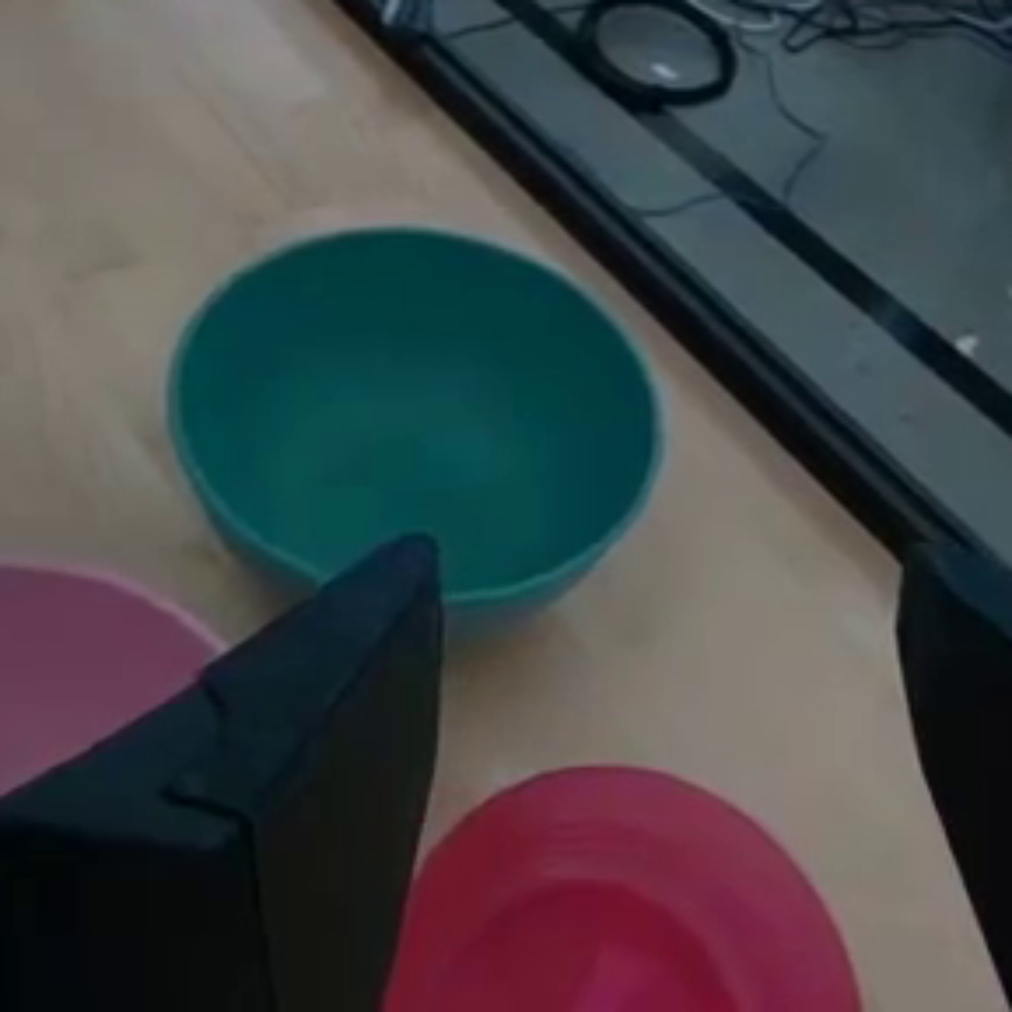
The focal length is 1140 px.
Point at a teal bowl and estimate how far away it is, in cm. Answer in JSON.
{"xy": [411, 393], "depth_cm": 42.1}
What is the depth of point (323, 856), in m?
0.072
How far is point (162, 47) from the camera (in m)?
0.565
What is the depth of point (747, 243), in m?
1.786
